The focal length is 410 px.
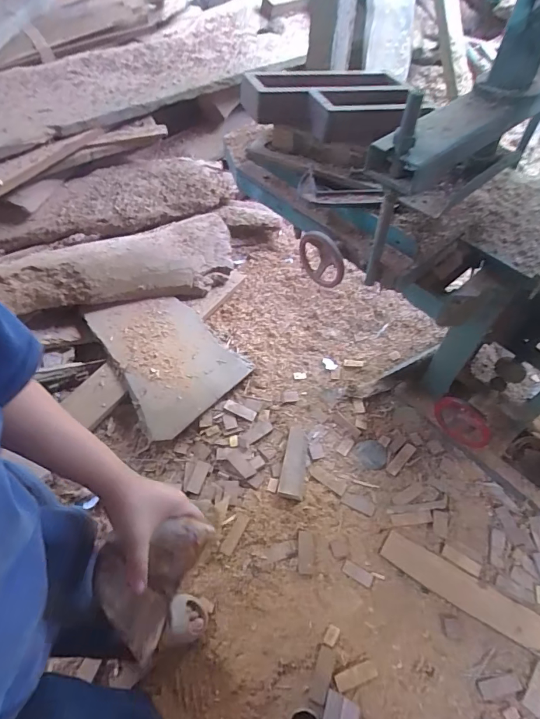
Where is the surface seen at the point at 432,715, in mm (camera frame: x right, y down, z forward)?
(407, 891, 1035)

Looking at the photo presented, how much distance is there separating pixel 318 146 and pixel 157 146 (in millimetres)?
1257

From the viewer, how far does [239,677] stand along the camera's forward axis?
1065 mm

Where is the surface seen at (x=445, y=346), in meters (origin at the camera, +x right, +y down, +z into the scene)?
(0.612, -0.044, 1.446)

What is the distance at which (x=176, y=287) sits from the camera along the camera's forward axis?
1.75 meters

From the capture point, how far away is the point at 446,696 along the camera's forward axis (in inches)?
41.51

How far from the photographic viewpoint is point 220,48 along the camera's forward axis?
88.07 inches

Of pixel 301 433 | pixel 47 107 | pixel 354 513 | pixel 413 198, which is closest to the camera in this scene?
pixel 413 198

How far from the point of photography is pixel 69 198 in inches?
72.27

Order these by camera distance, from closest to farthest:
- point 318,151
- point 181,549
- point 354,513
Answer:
1. point 181,549
2. point 318,151
3. point 354,513

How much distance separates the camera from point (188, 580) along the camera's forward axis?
3.870 ft

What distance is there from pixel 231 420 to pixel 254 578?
20.53 inches

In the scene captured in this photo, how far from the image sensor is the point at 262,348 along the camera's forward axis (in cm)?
169.7

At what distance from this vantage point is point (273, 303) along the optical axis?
1888 millimetres

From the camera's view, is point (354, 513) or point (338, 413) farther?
point (338, 413)

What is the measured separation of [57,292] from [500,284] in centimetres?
151.2

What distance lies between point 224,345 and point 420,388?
776 mm

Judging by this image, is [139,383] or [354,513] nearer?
[354,513]

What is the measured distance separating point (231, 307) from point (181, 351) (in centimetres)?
37.4

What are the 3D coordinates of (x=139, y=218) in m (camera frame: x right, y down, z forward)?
(-0.594, -0.644, 1.885)

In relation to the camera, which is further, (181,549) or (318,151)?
(318,151)

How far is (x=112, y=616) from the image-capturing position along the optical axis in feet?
1.51

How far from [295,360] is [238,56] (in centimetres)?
178.1
